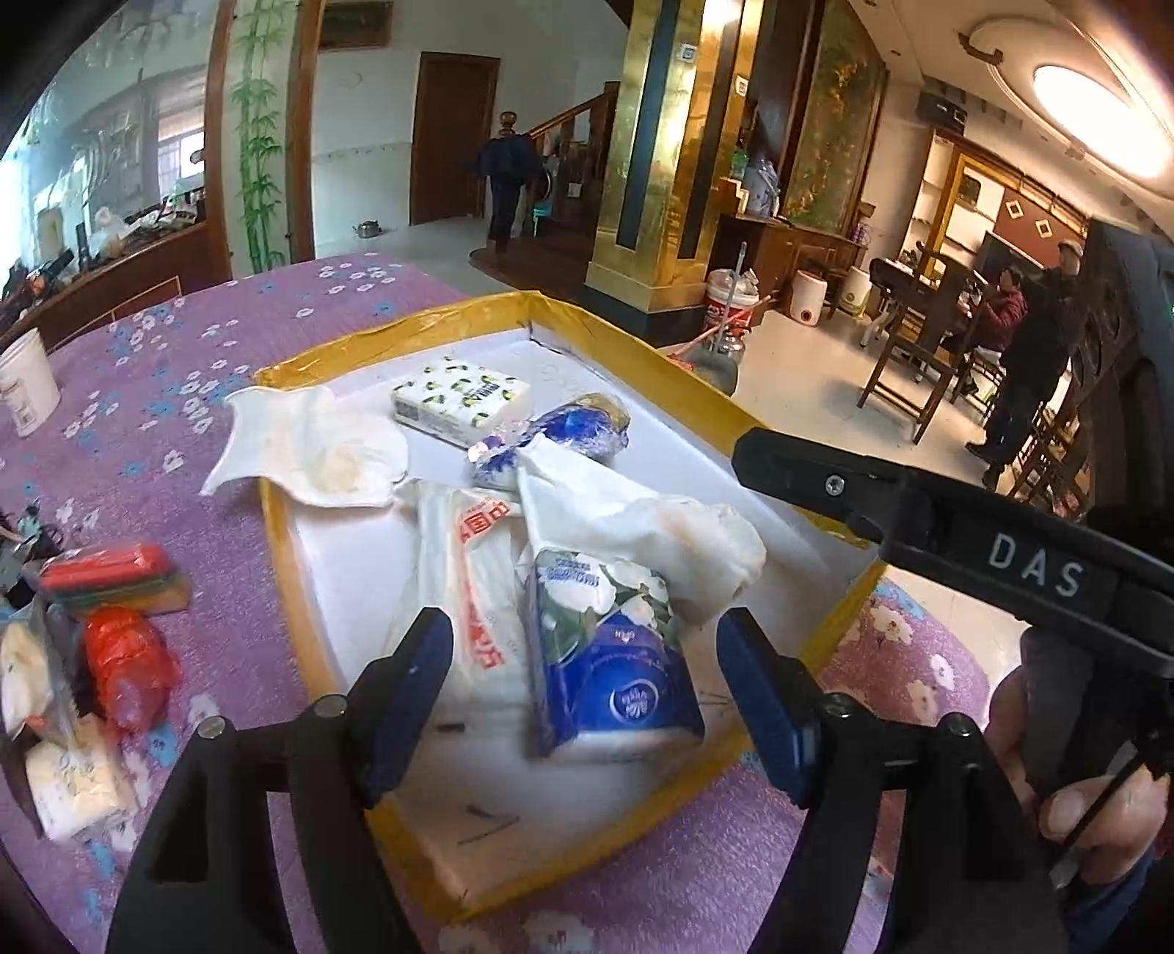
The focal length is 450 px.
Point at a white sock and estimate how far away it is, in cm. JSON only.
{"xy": [646, 529], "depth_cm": 17.9}
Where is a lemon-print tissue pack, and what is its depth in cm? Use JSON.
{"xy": [463, 397], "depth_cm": 24.8}
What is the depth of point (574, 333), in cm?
32.7
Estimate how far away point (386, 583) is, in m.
0.187
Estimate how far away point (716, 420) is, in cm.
25.5
